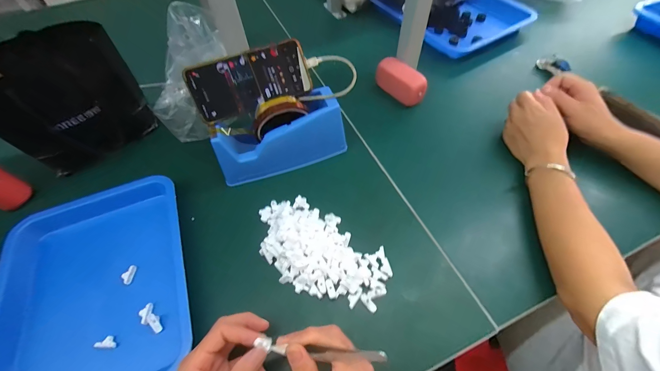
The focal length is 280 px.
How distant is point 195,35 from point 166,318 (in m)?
0.54

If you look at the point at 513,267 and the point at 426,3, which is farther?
the point at 426,3

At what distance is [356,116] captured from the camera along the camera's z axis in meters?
0.57

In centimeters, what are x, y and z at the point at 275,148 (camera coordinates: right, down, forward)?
(-8.2, -5.5, 42.5)

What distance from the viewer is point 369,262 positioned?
0.37 metres

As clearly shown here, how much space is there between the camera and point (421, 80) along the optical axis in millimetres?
511

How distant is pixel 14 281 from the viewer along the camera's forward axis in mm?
365

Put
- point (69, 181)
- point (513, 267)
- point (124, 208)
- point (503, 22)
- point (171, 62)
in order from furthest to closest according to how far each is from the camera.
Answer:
point (503, 22)
point (171, 62)
point (69, 181)
point (124, 208)
point (513, 267)

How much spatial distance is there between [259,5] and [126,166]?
1.924 feet

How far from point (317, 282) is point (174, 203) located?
24.0 centimetres

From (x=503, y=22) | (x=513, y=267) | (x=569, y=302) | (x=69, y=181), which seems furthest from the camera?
(x=503, y=22)

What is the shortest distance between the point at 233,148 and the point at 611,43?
2.893 feet

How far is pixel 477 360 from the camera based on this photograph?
0.73 m

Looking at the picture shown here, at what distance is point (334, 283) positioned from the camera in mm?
353

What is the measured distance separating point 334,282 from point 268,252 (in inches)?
3.75

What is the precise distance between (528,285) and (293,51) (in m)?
0.44

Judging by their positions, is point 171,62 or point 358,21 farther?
point 358,21

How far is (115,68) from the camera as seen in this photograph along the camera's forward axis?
48.9cm

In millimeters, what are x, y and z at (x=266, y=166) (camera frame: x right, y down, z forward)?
(-101, -30, 448)

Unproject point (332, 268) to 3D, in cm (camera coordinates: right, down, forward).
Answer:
(0.3, 10.5, 35.8)

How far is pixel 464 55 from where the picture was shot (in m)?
0.61

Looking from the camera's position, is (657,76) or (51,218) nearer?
(51,218)

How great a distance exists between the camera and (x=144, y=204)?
433 millimetres
